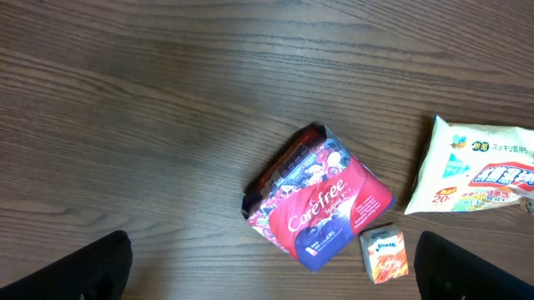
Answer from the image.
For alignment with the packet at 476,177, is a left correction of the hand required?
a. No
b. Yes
a
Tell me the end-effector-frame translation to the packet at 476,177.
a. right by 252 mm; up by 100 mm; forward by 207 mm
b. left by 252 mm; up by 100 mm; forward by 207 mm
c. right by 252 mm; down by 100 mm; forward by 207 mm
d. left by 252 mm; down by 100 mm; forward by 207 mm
c
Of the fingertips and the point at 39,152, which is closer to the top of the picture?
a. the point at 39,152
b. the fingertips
a
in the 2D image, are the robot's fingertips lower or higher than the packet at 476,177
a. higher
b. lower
b
